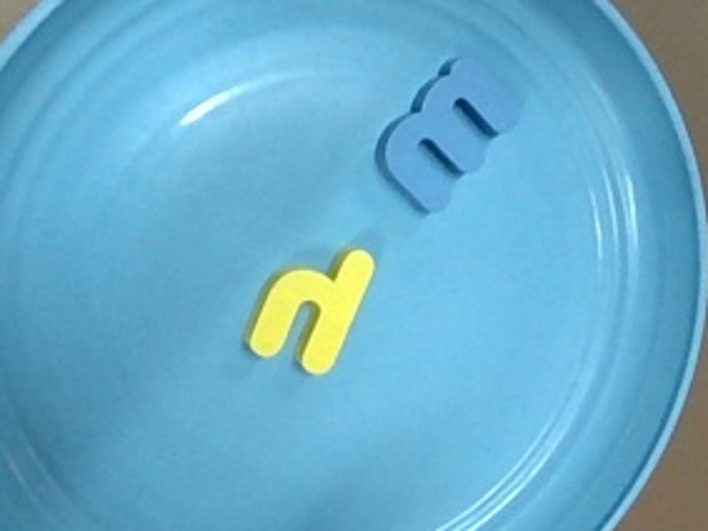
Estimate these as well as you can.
With respect to the blue letter at (446, 134), the yellow letter at (308, 309) is positioned to the left in the frame.
Along the image's vertical axis, the yellow letter at (308, 309) is displaced from the blue letter at (446, 134) in this direction: down.
